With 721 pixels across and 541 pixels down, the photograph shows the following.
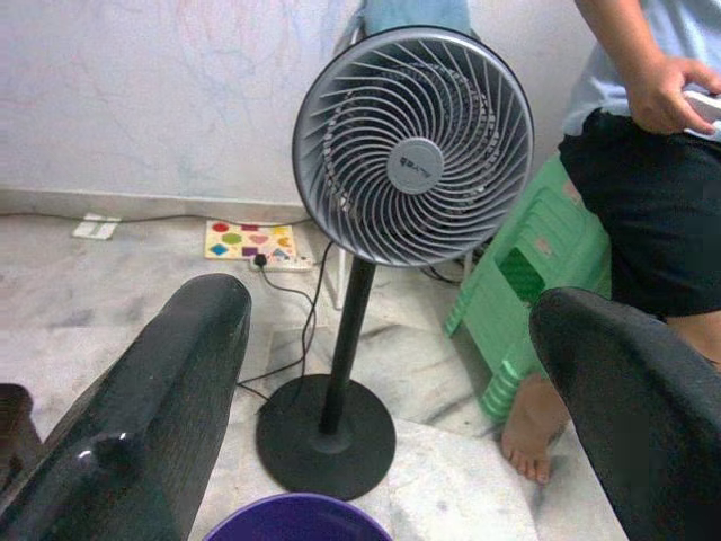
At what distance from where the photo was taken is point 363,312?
771 millimetres

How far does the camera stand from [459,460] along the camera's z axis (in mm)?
997

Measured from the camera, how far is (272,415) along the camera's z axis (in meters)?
0.96

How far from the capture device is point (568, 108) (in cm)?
89.2

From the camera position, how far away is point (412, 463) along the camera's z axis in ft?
3.17

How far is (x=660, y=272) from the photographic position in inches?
27.53

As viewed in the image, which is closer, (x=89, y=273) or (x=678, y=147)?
(x=678, y=147)

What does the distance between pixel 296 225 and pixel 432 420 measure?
0.78m

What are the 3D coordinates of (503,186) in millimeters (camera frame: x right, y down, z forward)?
(155, -94, 517)

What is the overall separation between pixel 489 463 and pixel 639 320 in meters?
1.04

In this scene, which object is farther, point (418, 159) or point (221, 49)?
point (221, 49)

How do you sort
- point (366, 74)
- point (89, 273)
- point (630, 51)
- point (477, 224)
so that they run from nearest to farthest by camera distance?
point (366, 74) < point (477, 224) < point (630, 51) < point (89, 273)

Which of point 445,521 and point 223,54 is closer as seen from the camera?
point 445,521

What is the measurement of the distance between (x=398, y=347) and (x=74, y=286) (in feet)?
2.72

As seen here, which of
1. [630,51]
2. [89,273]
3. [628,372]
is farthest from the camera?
[89,273]

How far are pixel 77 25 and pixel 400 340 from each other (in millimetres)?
1107

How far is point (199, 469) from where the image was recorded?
77mm

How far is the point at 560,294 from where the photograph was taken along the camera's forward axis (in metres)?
0.10

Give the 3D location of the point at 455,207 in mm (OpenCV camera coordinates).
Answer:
(103, -71, 523)

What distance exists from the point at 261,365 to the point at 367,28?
34.71 inches

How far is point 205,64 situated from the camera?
121.4 centimetres

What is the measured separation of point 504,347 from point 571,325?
102.5 cm

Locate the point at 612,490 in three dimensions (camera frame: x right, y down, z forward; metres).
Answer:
(0.041, 0.036, 0.076)
